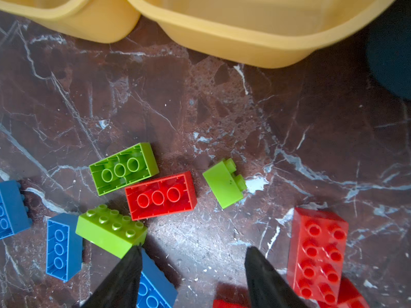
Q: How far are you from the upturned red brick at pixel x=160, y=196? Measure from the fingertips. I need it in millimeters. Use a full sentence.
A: The Euclidean distance from the gripper fingertips to the upturned red brick at pixel x=160, y=196 is 82 millimeters.
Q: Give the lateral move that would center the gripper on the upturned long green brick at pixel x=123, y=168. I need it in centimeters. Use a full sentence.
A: The left/right gap between the gripper fingers and the upturned long green brick at pixel x=123, y=168 measures 6.9 centimeters left.
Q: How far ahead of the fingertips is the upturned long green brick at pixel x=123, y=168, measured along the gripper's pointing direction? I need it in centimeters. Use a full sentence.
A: The gripper's remaining advance to be level with the upturned long green brick at pixel x=123, y=168 is 9.5 centimeters.
